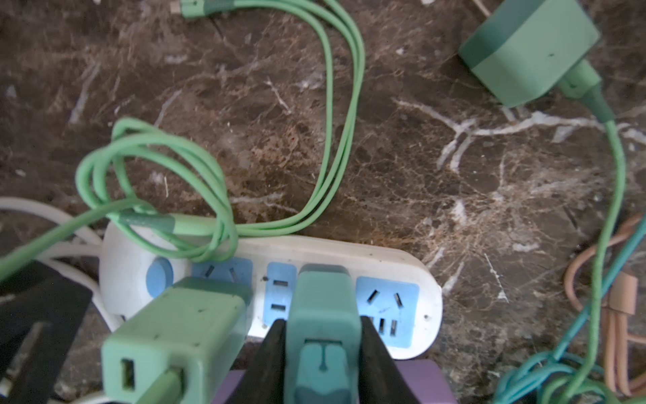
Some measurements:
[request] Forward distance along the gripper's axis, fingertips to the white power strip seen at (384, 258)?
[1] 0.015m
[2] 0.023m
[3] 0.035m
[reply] [3] 0.035m
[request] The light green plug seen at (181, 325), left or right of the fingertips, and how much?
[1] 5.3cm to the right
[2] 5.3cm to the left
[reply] [2] 5.3cm to the left
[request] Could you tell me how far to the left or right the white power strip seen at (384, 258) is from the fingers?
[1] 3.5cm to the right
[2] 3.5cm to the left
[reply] [1] 3.5cm to the right
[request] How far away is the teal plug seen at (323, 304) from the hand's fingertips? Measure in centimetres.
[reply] 2.1cm
